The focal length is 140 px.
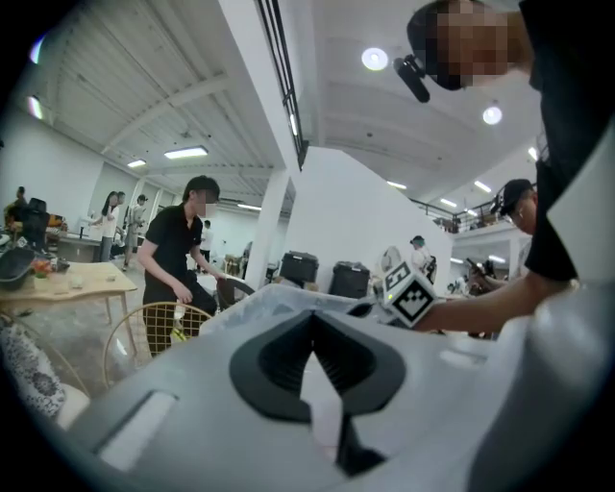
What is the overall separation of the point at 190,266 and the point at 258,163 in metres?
3.698

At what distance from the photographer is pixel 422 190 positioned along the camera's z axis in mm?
6621

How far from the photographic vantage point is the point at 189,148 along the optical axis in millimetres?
1707

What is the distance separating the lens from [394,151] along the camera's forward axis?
5.043 meters

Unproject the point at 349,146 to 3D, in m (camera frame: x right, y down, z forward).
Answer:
(1.766, -4.120, 5.613)

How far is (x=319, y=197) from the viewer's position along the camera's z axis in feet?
10.249

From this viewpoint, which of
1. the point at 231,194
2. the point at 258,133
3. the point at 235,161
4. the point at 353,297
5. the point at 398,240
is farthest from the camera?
the point at 231,194

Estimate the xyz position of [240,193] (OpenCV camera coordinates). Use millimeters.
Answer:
(-2425, -1644, 4725)

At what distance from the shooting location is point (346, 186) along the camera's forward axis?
3.140m

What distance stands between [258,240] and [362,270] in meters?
1.661

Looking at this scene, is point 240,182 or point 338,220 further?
point 240,182

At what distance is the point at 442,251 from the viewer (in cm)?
299.0

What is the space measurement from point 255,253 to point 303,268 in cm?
76.5

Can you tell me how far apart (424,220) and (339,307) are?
384.6 cm

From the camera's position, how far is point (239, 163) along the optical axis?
2.716m

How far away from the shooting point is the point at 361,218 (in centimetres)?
305.5

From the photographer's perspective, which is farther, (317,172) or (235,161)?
(317,172)
